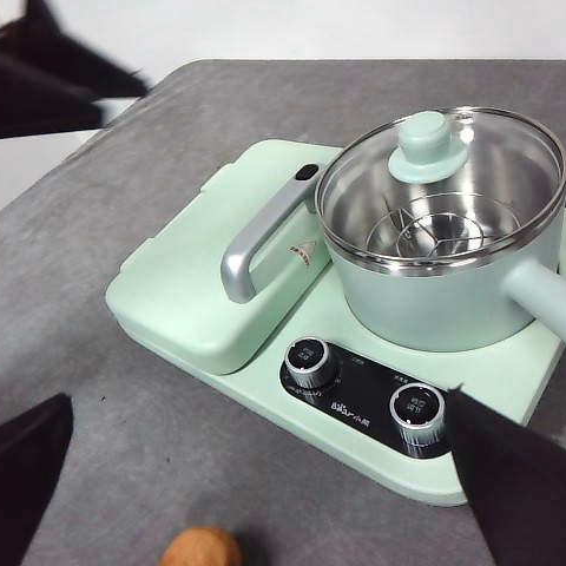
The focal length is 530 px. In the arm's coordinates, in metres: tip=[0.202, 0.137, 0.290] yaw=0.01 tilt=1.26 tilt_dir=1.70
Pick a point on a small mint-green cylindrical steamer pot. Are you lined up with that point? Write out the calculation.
Small mint-green cylindrical steamer pot: at (441, 206)
Where the gripper would land if lowered straight down: below the picture
Offset right in the picture: about 0.087 m
Offset up in the picture: about 0.255 m
Picture right, in the arm's axes = (cos(yaw), sin(yaw)) = (cos(0.01), sin(0.01)) = (1.000, 0.010)
Picture up, in the arm's axes = (-sin(yaw), cos(yaw)) = (-0.010, 1.000)
Move = offset right * picture right + offset up * picture up = 0.087 * (1.000, 0.010) + 0.255 * (-0.010, 1.000) = (0.084, 0.256) m
Target = tip + move = (0.202, 0.137) + (0.084, 0.256) = (0.286, 0.393) m
Distance to move = sqrt(0.084^2 + 0.256^2) = 0.269 m
Lined up (within 0.02 m)? 0.269 >= 0.02, so no
